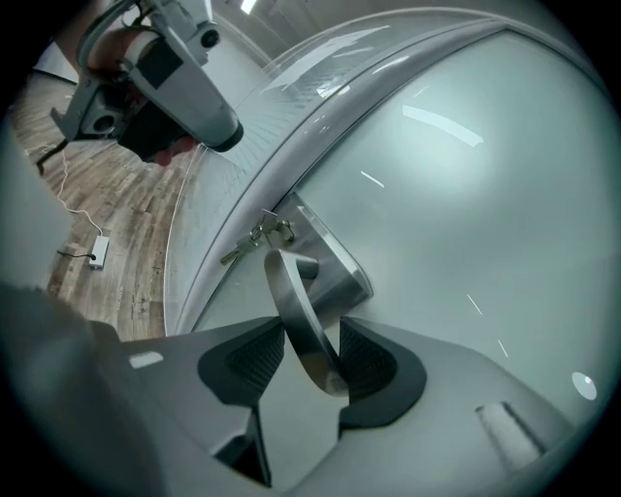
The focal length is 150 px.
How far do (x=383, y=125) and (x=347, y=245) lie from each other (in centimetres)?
16.1

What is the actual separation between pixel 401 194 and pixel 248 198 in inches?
7.59

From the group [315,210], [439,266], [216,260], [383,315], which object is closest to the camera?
[439,266]

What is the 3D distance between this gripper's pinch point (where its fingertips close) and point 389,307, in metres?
0.072

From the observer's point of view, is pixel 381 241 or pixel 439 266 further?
pixel 381 241

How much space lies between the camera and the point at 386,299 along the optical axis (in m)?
0.112

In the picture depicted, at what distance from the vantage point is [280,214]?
7.55 inches

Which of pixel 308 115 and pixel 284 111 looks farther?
pixel 284 111

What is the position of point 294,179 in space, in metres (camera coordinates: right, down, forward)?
(-0.024, -0.092, 0.191)

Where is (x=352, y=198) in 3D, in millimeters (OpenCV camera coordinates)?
(44, -51, 151)

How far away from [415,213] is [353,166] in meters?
0.091

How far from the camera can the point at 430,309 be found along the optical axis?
0.296 feet

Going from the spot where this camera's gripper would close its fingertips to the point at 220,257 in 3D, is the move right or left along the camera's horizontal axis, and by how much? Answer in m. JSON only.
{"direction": "left", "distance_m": 0.151}

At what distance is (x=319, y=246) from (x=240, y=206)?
0.149 metres

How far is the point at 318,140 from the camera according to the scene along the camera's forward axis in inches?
6.54

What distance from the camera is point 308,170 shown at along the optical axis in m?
0.190

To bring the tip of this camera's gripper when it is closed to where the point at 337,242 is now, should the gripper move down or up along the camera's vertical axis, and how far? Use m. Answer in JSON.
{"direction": "up", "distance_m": 0.057}

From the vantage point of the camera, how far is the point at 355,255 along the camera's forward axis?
13.8cm

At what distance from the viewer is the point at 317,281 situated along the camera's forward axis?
0.130 m

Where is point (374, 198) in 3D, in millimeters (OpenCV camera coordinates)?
(62, -48, 137)

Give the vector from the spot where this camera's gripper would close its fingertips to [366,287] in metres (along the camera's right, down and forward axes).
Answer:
(0.055, -0.016, 0.017)

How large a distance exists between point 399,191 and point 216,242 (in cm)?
26.9

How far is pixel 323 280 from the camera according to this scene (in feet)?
0.422

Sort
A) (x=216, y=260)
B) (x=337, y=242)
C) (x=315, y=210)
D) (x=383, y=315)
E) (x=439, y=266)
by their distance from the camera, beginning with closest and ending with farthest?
1. (x=439, y=266)
2. (x=383, y=315)
3. (x=337, y=242)
4. (x=315, y=210)
5. (x=216, y=260)

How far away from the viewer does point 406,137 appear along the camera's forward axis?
126mm

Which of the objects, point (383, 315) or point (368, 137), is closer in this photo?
point (383, 315)

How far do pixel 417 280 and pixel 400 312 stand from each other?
30mm
